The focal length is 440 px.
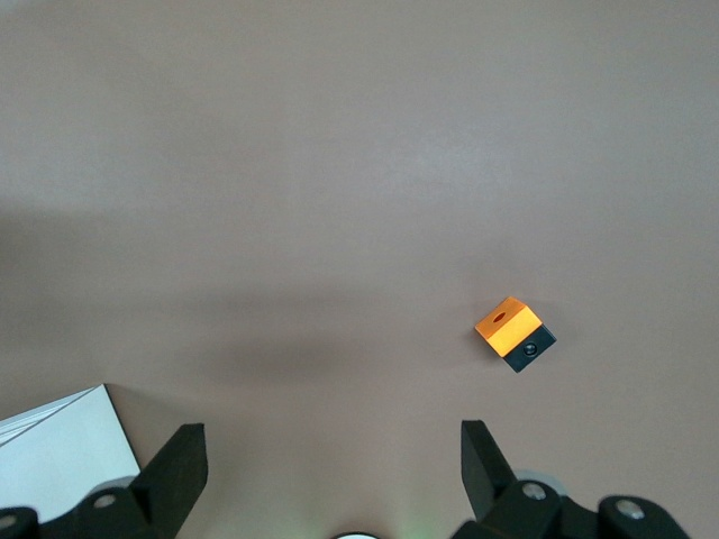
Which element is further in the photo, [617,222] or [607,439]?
[607,439]

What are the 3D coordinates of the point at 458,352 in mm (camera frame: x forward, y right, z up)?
(666, 148, -124)

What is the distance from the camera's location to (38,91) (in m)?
0.63

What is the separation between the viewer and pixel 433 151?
0.63 meters

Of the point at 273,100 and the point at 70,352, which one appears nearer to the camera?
the point at 273,100

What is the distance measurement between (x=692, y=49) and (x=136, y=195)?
82.1cm

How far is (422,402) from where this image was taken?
26.68 inches

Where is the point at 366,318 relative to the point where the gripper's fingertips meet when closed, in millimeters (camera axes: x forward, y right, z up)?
(498, 18, -12)

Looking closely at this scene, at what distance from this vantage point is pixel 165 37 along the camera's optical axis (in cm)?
61.5

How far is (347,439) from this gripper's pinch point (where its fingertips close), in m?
0.56

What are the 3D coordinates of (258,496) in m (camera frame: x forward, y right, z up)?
(0.705, -0.168, -0.369)

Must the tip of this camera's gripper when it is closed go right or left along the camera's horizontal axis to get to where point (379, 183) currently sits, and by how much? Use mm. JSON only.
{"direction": "right", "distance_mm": 36}

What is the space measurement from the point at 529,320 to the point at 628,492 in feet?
1.21

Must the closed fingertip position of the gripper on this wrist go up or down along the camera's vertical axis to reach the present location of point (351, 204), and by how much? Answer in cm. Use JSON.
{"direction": "up", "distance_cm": 15.7}

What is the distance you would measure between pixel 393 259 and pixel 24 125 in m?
0.58

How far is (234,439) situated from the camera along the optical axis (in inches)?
27.26

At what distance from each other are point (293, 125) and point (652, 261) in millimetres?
564

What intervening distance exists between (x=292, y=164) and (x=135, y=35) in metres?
0.29

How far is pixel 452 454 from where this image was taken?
688 millimetres

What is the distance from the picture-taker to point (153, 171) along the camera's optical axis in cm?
64.1

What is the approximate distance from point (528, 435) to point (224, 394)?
0.48m

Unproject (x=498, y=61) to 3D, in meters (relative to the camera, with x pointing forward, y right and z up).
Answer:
(0.609, 0.192, 0.297)

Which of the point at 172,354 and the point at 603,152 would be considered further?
the point at 172,354

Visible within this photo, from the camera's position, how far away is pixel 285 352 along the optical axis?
671 mm

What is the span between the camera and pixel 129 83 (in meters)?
0.62
